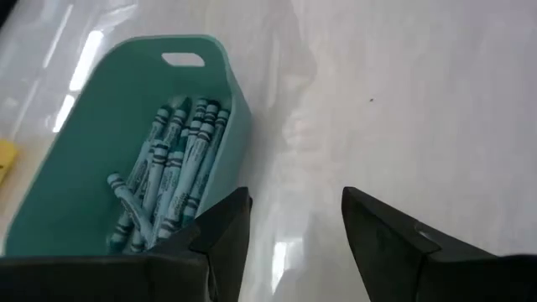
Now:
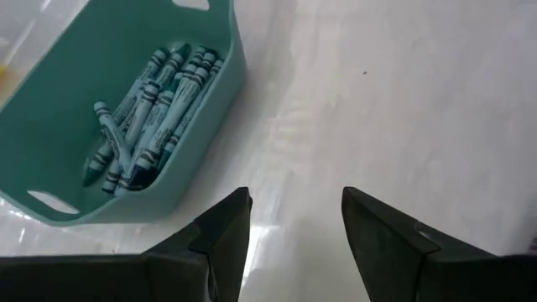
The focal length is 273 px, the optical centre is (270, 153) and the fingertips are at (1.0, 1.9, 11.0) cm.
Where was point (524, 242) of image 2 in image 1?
out of view
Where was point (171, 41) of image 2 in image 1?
[171, 97]
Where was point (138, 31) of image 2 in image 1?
[138, 96]
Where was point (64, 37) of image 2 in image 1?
[76, 111]
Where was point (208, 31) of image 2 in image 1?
[206, 83]
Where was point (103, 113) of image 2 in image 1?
[118, 185]
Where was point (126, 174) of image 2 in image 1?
[150, 246]
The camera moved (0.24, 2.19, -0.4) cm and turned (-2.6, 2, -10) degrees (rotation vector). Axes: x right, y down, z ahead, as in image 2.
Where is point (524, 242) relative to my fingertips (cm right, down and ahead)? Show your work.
Match in image 1: out of view, so can't triangulate
Estimated depth ≈ 12.6 cm
Right of the camera ≈ 11.9 cm
Down from the camera ≈ 4.1 cm
From the fingertips = (right, down, depth) - fingertips = (11.9, 4.1, 12.6) - (1.0, 1.9, 11.0) = (10.9, 2.2, 1.6) cm
Between the fingers? no
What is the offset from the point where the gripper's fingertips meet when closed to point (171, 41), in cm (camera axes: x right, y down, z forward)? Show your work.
Match in image 1: (171, 97)
Lens distortion: small
With the camera's turn undone = (171, 97) rotated by (2.6, -2, 10) degrees = (172, 66)
Disparity in y = 66 - 41 = 25 px
Pixels from centre = 66 - 153 = -87 px
Depth = (focal length * move down - pixels from centre * move ahead) / disparity = (273 * 2.19 - (-87) * (-0.4)) / 25 = (597.87 - 34.8) / 25 = 563.07 / 25 = 22.5 cm
Right of the camera ≈ -8.3 cm
Down from the camera ≈ -9.3 cm
From the fingertips = (right, down, depth) - fingertips = (-8.3, -9.3, 22.5) - (1.0, 1.9, 11.0) = (-9.3, -11.2, 11.5) cm
Between the fingers? no
